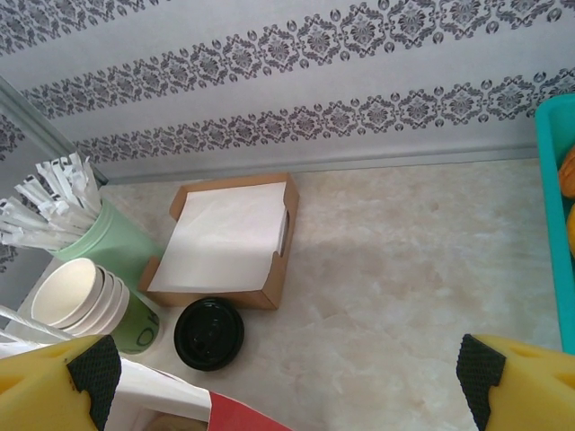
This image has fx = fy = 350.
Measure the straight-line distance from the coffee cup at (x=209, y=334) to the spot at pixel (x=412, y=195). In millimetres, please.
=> approx. 349 mm
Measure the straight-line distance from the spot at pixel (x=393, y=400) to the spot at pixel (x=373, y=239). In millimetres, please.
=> approx. 209 mm
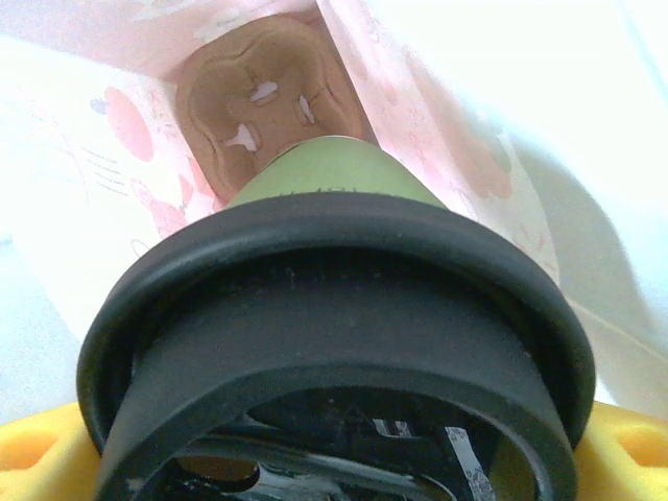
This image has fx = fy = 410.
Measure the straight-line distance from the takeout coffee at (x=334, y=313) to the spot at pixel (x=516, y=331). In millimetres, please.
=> approx. 32 mm
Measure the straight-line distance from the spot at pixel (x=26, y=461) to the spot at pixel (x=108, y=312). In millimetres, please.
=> approx. 34 mm
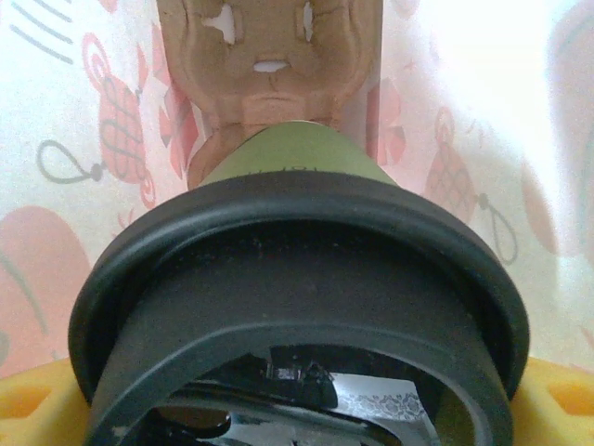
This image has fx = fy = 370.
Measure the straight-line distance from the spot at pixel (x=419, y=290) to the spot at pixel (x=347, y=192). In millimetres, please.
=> approx. 19 mm
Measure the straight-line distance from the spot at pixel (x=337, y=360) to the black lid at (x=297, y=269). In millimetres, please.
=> approx. 22 mm
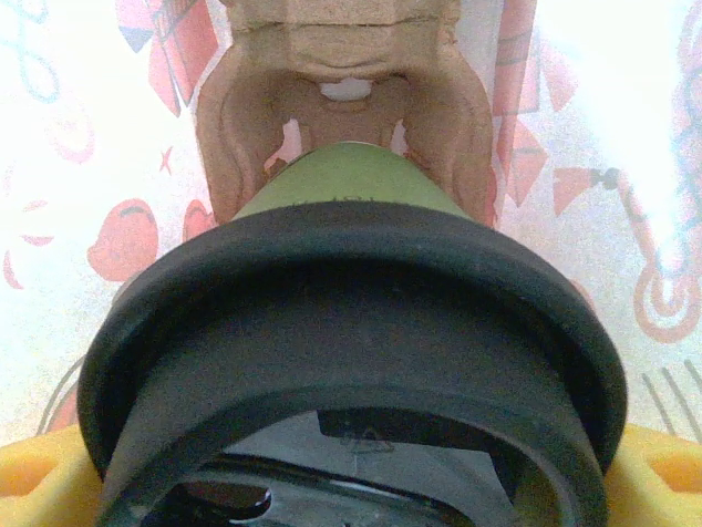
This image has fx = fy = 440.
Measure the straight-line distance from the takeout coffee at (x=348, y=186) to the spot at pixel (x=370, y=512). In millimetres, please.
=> approx. 65 mm
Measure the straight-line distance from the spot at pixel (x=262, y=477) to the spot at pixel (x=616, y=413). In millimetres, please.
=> approx. 56 mm
